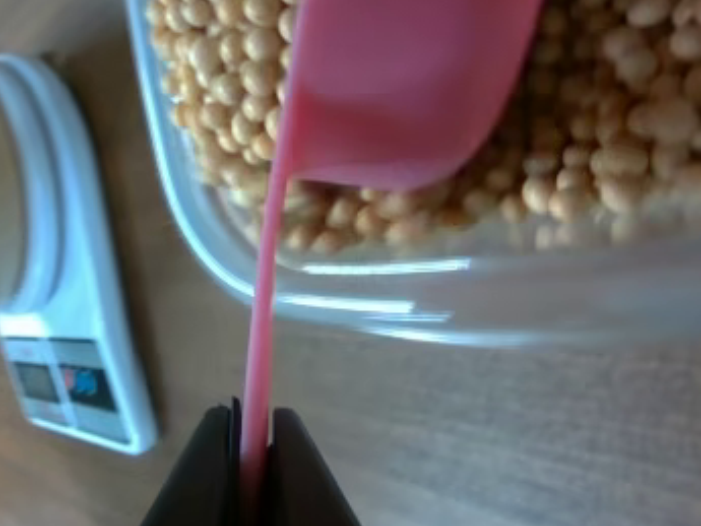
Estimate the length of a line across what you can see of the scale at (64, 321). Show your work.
Actual size ≈ 21.2 cm
Edge pixels: (3, 55), (90, 441)
Size in pixels = √((90 − 3)² + (441 − 55)²) = 396 px
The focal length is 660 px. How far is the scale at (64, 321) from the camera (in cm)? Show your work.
Depth = focal length × actual size ÷ size in pixels = 660 × 21.2 ÷ 396 = 35.3 cm
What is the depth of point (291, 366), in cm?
24.4
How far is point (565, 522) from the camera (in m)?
0.169
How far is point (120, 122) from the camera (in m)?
0.316
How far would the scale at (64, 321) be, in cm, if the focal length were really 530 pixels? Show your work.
Depth = focal length × actual size ÷ size in pixels = 530 × 21.2 ÷ 396 = 28.4 cm
